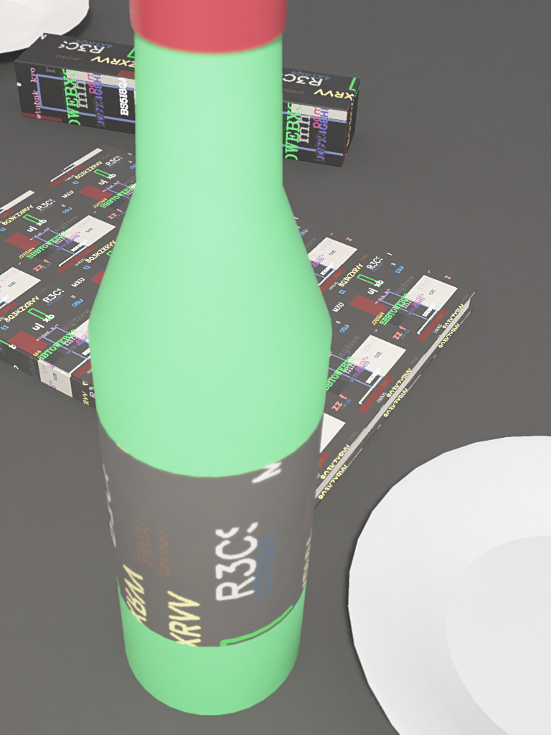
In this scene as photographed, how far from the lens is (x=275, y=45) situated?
7.24 inches

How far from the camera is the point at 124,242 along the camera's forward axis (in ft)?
0.698

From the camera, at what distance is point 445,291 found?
0.457m

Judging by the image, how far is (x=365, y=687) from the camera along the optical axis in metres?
0.317

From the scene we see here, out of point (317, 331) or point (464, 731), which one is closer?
point (317, 331)

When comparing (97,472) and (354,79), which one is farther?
(354,79)

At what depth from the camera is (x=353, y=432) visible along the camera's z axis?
386 mm

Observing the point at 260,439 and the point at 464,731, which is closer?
the point at 260,439

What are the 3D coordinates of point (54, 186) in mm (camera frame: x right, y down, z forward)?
(-118, -96, 512)

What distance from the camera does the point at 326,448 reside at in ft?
1.242

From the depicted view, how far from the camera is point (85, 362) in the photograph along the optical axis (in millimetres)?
410

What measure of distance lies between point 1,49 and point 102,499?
1.244 feet

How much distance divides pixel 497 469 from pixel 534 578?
0.044 meters

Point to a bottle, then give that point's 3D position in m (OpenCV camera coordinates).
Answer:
(209,364), at (-0.014, -0.001, 0.211)

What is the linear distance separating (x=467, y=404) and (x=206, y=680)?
18.2cm

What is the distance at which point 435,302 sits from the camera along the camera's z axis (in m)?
0.451

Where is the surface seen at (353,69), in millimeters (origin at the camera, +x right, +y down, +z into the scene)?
(53, -204, 659)

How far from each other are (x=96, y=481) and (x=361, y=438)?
109 mm
